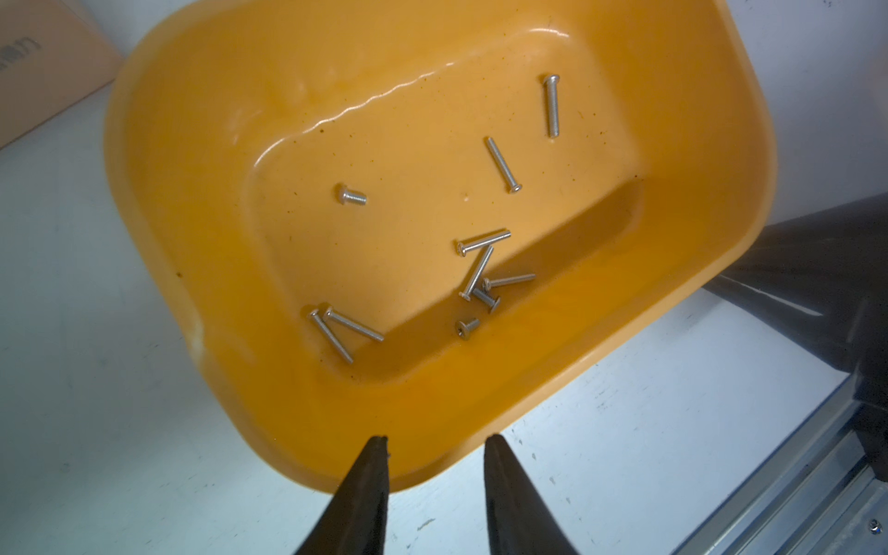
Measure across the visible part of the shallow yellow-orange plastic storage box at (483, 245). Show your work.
Physical span: about 23.0 cm
Edge pixels: (137, 245), (748, 245)
Span in the image = 748 - 137 = 611 px
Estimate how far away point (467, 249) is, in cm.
17.2
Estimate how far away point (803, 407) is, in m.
0.23
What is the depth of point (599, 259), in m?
0.19
